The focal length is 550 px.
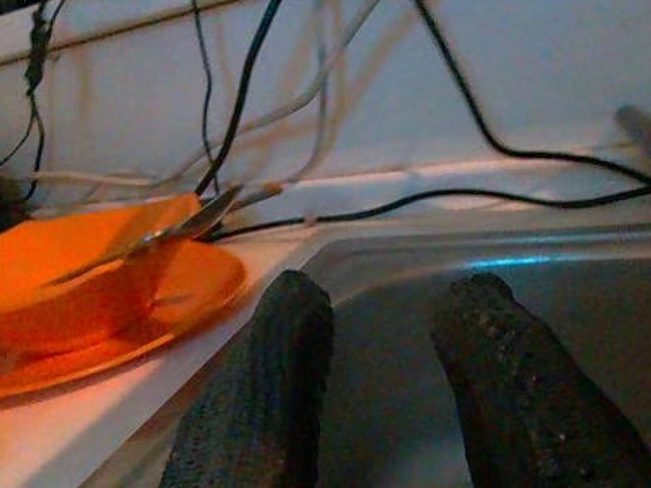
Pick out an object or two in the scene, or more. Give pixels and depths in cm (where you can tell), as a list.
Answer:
- orange plate (197, 295): 36.7 cm
- orange bowl (42, 287)

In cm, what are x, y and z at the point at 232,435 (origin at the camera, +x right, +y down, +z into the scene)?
(-1.1, 2.2, 6.2)

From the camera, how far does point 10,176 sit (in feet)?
2.068

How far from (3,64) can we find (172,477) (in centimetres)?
64.1

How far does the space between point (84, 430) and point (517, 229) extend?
298mm

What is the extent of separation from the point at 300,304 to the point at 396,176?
1.215 feet

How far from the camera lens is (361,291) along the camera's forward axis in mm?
352

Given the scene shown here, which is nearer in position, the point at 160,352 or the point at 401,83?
the point at 160,352

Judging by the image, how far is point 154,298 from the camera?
0.365 meters

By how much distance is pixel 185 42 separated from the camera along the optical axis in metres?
0.467

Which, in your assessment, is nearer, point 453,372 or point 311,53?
point 453,372

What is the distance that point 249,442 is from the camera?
0.061 m

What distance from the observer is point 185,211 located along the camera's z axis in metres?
0.399

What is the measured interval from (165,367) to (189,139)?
0.258 meters

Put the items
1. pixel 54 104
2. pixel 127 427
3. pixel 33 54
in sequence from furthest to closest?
pixel 54 104, pixel 33 54, pixel 127 427

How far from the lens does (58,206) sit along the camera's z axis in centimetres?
61.2

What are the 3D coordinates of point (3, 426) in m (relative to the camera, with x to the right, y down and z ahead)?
(-0.169, 0.096, 0.286)

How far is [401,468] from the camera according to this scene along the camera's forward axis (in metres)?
0.365
